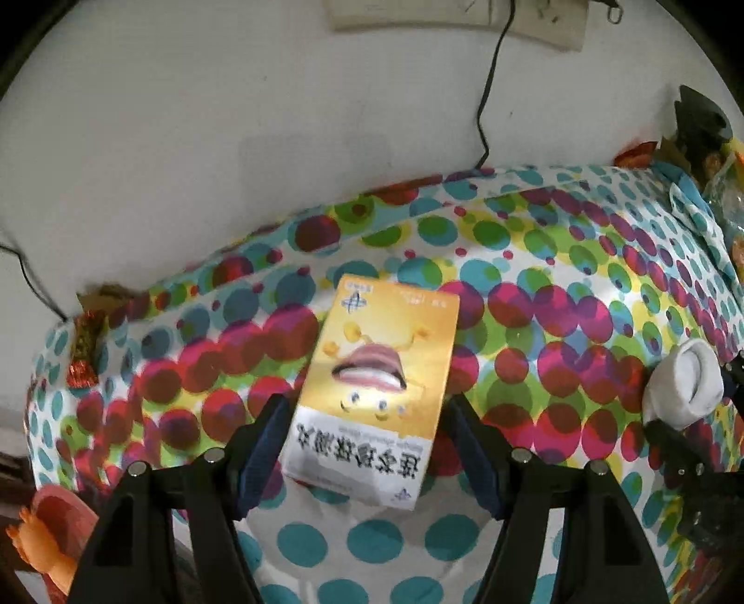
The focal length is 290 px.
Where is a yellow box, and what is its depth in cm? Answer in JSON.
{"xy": [365, 420], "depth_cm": 9.6}
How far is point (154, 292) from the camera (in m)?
0.17
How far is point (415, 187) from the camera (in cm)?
17.9
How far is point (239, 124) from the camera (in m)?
0.11
